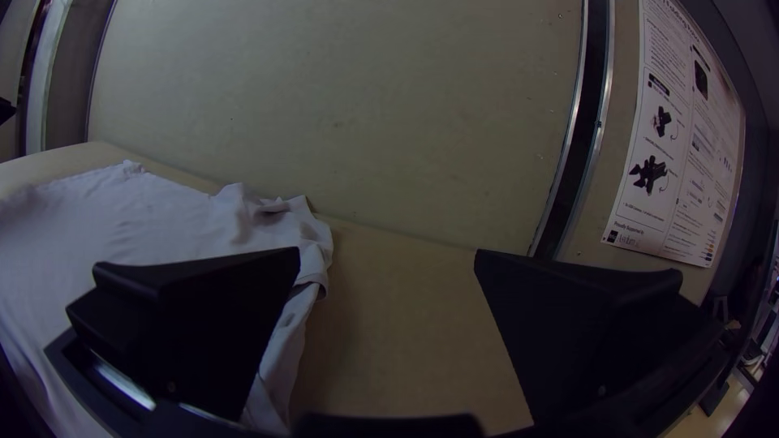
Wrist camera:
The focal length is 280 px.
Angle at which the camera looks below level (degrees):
19
